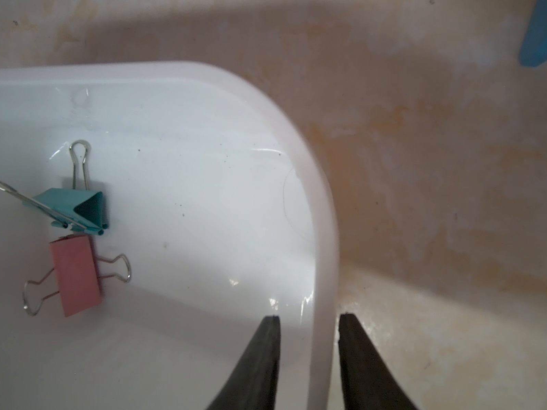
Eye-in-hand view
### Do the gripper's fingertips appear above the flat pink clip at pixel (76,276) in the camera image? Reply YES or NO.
NO

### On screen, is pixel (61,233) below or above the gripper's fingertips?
above

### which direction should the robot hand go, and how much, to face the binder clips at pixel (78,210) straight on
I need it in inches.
left: 6 in, up: 0 in

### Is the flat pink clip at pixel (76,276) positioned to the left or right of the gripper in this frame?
left

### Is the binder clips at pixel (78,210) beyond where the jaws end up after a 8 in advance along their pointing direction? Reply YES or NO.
NO

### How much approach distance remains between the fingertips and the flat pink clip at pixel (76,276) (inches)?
3 in

